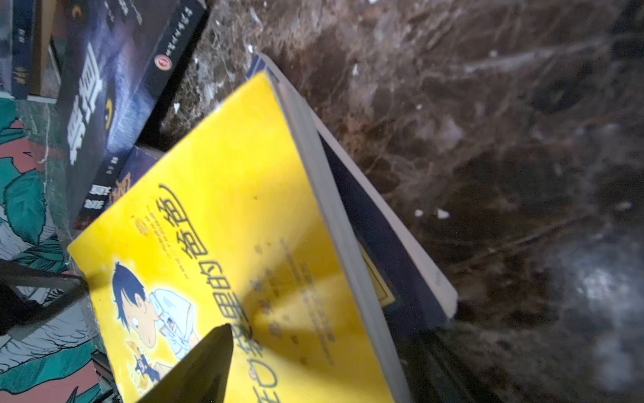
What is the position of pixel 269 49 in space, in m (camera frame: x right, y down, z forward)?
(-0.026, -0.070, 0.114)

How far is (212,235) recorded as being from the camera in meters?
0.090

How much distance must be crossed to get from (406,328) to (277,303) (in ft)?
0.155

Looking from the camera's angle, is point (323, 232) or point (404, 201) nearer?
point (323, 232)

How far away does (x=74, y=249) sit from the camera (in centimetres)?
16.1

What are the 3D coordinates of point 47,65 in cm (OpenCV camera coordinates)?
(-36.8, -17.1, 30.5)

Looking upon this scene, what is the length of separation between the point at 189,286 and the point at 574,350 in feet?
0.476

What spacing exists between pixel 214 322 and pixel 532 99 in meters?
0.140

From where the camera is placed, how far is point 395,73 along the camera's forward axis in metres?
0.086

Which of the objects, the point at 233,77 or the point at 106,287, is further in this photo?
the point at 106,287

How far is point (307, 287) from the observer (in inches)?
2.92

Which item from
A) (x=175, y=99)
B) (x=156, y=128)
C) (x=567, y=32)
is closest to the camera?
(x=567, y=32)

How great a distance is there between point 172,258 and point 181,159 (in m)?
0.048

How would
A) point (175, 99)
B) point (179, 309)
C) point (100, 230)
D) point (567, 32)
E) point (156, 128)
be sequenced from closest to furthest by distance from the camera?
point (567, 32) → point (179, 309) → point (100, 230) → point (175, 99) → point (156, 128)

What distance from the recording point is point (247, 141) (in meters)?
0.072

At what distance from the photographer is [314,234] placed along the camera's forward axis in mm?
70

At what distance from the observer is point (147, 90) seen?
6.02 inches

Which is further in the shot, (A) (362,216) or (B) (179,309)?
(B) (179,309)

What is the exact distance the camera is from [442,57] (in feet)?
0.257

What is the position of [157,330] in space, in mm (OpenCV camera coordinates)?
(-95, 70, 128)

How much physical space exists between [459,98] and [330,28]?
0.190 feet

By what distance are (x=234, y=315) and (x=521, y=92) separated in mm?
124

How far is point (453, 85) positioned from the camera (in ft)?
0.256
